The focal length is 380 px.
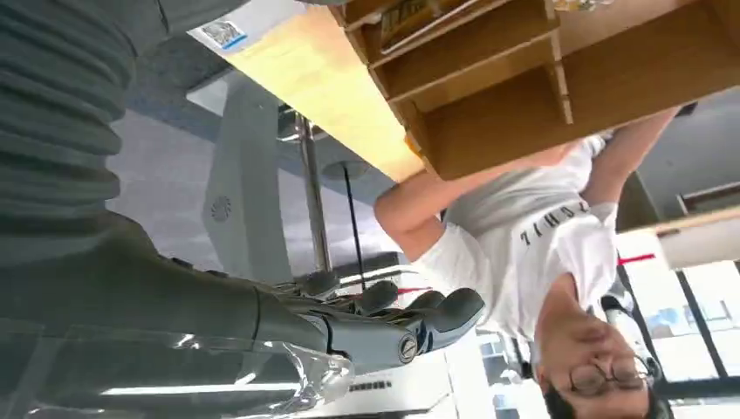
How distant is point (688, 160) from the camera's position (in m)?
2.47

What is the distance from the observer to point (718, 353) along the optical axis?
3.76m

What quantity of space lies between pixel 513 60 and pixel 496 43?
0.06 meters

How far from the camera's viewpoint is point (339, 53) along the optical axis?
13.34 inches

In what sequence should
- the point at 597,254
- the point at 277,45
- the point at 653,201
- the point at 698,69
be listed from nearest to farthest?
the point at 698,69, the point at 277,45, the point at 597,254, the point at 653,201

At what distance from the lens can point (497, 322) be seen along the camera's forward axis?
807 mm

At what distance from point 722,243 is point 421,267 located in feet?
8.02

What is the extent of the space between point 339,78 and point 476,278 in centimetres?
55.5

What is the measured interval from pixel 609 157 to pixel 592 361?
20.53 inches

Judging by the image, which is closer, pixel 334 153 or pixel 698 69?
pixel 698 69

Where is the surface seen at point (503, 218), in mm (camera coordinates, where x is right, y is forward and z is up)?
(290, 820, -15)

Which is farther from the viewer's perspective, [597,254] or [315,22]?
[597,254]

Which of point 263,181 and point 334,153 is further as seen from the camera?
point 334,153

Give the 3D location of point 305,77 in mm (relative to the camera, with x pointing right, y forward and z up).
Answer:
(-61, 358, 128)

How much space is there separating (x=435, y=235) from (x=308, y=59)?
470 mm

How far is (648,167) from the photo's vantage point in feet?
8.39

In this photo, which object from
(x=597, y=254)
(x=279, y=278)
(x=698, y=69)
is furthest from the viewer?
(x=279, y=278)

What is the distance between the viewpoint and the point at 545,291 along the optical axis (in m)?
0.81

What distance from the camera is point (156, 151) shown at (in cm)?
186.0

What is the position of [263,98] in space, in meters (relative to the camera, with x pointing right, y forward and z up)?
(-0.432, 1.527, 0.461)

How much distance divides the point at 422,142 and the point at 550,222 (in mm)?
662

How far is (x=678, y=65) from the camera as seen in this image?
231 mm

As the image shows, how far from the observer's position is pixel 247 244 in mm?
1270
